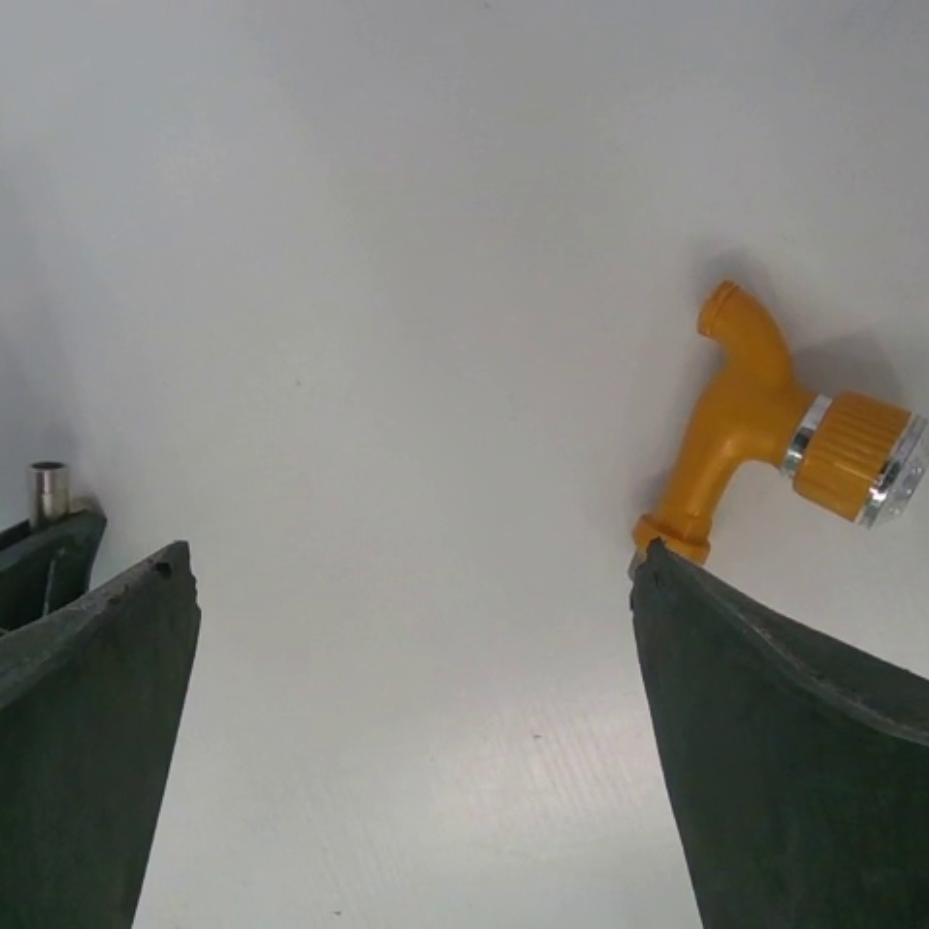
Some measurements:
**Question:** Which side should I shove the orange tap from, right or left, so it slides out of the frame across the more distant side edge?
**Answer:** Right.

**Question:** If I want to set a napkin beside the orange tap on the side facing the grey fitting, which side of the orange tap is that in the image, right or left?
**Answer:** Left.

**Question:** Pulled directly away from the camera, would the orange tap lead the way ahead of the grey fitting?
**Answer:** No.

**Question:** To make the orange tap as far from the camera as the grey fitting, which way would the orange tap need to move, toward the camera or away from the camera?
**Answer:** Away from the camera.

